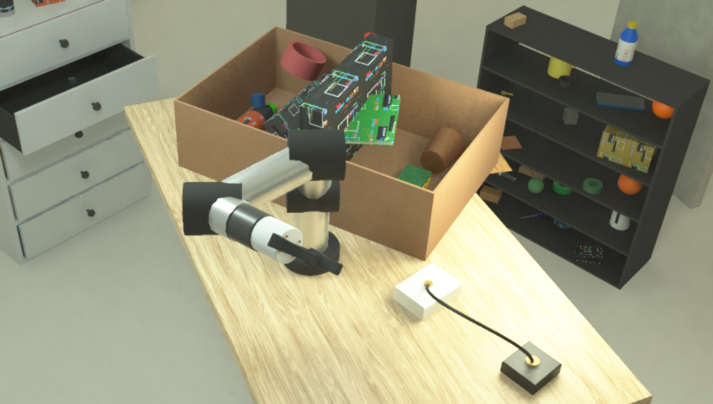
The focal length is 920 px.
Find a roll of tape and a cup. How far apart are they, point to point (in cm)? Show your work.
Roll of tape: at (303, 61), depth ≈ 206.8 cm
Cup: at (442, 150), depth ≈ 200.6 cm
Difference in the image plane ≈ 36.9 cm
Depth difference = 206.8 − 200.6 = 6.2 cm
Distance = √(difference in the image plane² + depth difference²) = √(36.9² + 6.2²) = 37.4 cm
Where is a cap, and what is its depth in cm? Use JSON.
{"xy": [257, 100], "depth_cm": 211.9}
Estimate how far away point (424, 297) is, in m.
1.70
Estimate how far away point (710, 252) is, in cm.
335.1
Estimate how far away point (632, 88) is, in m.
2.78
